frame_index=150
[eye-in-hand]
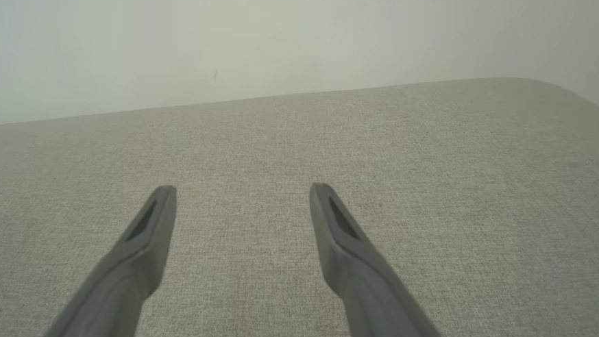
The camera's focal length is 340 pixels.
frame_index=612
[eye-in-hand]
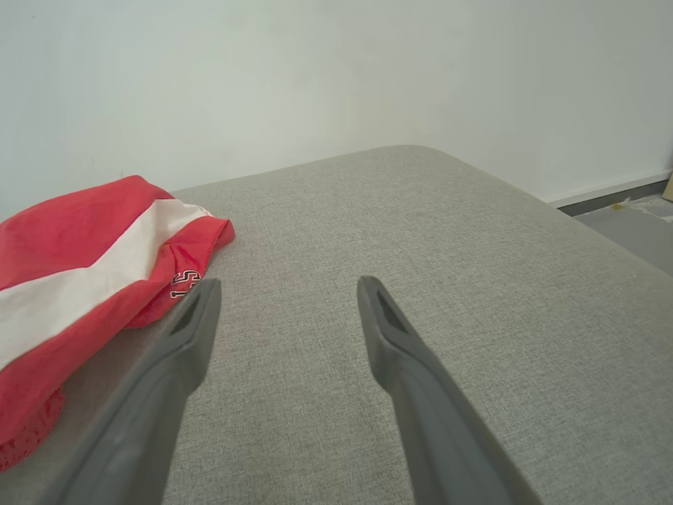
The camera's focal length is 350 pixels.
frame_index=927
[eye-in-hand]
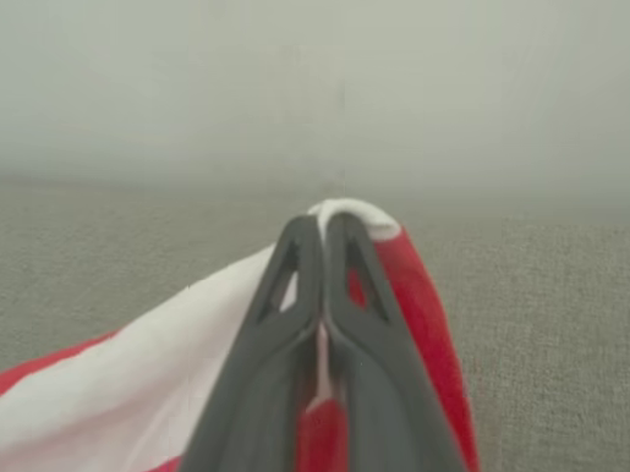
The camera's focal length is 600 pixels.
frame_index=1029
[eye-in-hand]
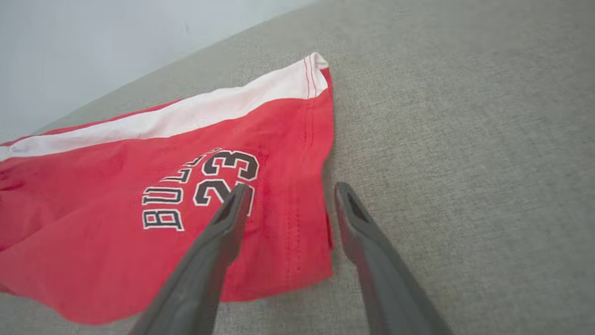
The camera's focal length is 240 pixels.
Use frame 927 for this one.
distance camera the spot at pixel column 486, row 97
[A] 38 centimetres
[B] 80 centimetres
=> A
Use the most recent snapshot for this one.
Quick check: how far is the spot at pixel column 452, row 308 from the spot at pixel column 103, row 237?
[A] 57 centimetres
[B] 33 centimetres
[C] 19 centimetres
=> C
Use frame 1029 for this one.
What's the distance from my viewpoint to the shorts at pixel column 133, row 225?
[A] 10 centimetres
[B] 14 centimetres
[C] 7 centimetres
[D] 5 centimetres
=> B
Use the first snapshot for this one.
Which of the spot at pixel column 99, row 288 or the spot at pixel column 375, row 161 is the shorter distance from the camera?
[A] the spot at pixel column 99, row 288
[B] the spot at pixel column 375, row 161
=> A
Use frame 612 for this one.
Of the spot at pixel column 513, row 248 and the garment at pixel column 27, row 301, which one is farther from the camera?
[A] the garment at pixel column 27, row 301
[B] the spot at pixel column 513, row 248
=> B
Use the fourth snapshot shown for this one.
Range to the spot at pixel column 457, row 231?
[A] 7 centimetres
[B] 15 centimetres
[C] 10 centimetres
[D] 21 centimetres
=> C
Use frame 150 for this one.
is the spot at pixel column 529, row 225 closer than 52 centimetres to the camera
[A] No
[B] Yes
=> B
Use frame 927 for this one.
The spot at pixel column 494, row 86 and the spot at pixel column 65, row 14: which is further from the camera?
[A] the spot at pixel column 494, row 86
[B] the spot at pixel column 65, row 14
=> B
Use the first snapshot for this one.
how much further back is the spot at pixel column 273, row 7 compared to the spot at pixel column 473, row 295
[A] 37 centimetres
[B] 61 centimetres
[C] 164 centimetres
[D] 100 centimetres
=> A
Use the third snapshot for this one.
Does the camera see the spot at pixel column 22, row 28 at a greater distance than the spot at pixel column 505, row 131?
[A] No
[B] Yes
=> B
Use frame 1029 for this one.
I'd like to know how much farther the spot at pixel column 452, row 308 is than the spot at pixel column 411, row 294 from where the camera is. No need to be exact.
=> 3 centimetres
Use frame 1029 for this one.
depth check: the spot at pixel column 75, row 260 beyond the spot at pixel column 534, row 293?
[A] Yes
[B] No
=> A
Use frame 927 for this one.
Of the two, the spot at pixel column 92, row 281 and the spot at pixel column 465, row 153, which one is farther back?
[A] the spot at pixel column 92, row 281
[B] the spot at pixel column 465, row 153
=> B
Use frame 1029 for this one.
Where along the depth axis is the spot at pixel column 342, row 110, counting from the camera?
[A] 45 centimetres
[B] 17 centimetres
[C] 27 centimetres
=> B
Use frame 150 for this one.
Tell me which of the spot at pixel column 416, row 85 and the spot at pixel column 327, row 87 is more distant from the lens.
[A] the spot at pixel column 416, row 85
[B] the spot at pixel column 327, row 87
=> B
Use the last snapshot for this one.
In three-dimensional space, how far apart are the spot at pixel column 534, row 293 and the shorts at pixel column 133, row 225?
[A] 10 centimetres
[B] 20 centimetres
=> B
